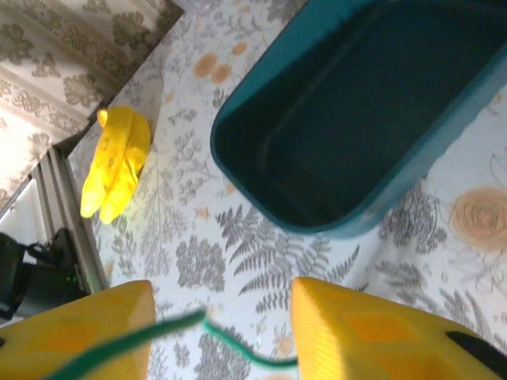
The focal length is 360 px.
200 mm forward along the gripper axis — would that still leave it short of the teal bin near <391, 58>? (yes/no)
Yes
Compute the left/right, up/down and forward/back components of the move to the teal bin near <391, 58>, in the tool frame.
Shift 15.2 cm right, 2.2 cm up and 24.8 cm forward.
